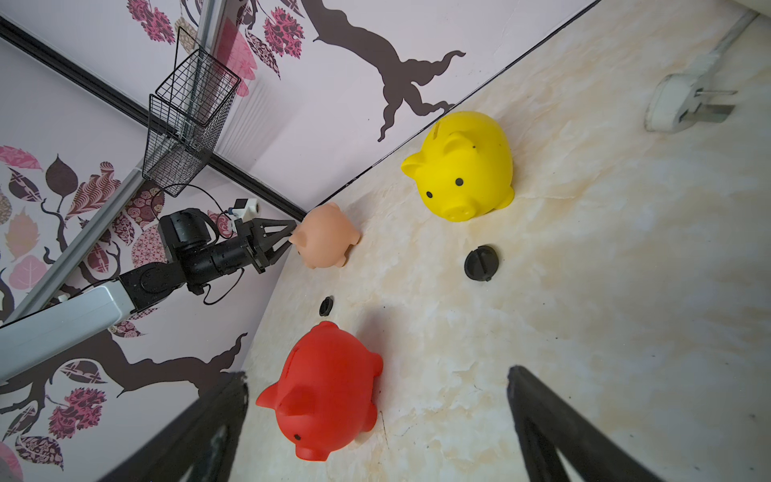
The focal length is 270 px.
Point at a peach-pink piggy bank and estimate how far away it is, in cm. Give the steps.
Pixel: (322, 238)
Edge pixels: (306, 216), (345, 263)
Size in pixels = sqrt((345 - 306)^2 + (263 - 216)^2) = 61 px
Physical size: about 11.6 cm
Depth = focal length * physical size / size in pixels = 270 * 11.6 / 61 = 51.3 cm
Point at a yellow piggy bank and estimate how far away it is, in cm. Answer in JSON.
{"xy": [461, 169], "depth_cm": 26.0}
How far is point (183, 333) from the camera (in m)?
0.71
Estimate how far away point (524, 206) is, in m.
0.29
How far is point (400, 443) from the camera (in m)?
0.27
